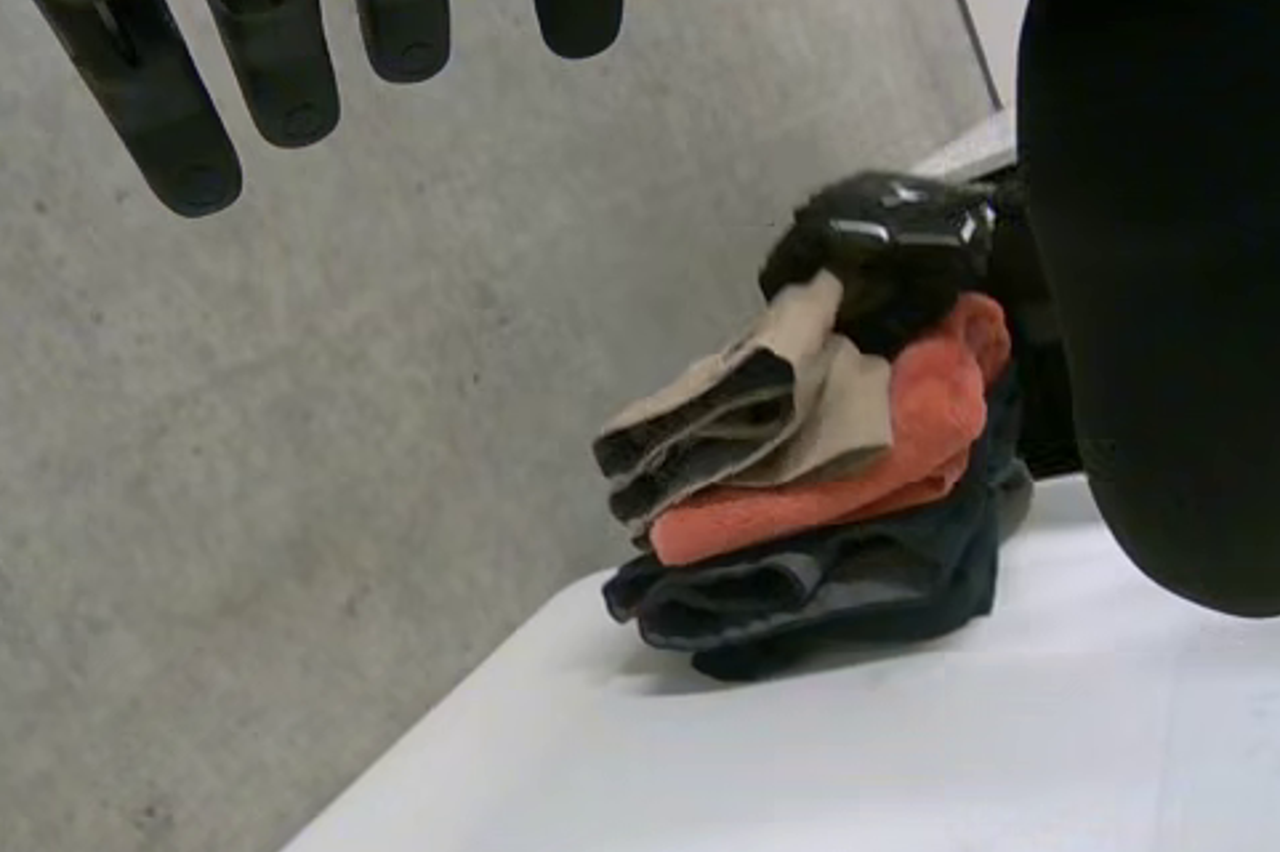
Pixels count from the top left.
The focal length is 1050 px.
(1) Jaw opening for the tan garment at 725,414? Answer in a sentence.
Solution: That'd be about 6.4 centimetres.
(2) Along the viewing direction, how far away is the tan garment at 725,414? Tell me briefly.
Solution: Approximately 57.4 centimetres.
